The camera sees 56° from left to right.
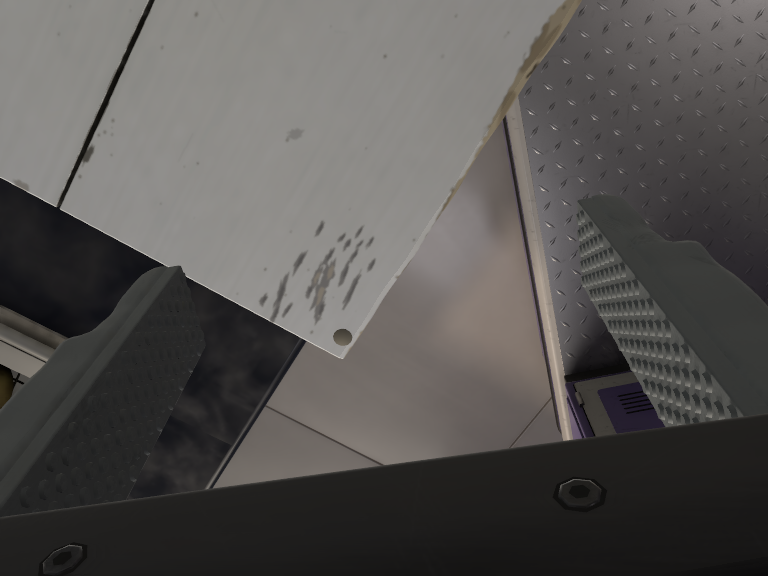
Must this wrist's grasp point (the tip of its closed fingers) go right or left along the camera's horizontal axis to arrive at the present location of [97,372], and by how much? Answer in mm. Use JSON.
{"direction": "left", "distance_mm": 53}

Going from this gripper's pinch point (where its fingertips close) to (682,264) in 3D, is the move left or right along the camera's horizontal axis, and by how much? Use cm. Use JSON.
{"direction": "right", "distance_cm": 5.5}

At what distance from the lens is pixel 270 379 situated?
0.519 metres

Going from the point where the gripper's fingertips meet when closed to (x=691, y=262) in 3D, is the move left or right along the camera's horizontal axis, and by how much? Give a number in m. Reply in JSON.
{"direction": "right", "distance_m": 0.056}

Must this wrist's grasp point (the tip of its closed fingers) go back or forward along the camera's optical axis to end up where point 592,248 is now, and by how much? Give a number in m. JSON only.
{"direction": "back", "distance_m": 0.021}

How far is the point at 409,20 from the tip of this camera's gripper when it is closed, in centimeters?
21.9

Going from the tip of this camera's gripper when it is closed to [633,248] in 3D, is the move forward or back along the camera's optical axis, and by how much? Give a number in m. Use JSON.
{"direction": "back", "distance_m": 0.043}

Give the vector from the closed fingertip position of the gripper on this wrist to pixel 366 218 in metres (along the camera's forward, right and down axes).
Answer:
(0.218, -0.009, -0.036)

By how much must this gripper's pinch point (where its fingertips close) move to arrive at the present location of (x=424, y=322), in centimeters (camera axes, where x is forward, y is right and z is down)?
(115.9, 7.6, 6.7)

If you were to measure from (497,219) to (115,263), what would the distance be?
34.23 inches

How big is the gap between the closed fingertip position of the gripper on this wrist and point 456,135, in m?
0.216

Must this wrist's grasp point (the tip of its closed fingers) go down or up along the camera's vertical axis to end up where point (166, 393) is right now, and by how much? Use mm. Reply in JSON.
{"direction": "down", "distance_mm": 27}

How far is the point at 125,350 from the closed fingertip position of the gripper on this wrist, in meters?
0.067

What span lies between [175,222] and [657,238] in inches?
12.37

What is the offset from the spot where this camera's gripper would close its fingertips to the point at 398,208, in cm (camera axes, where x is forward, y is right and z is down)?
(21.5, 0.8, -4.1)

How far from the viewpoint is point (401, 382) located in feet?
4.585

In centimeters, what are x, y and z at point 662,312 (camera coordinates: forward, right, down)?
(11.9, 4.6, 0.4)

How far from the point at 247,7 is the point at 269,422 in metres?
1.167

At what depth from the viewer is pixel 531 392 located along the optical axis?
1401 mm

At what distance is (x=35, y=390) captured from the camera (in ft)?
0.431
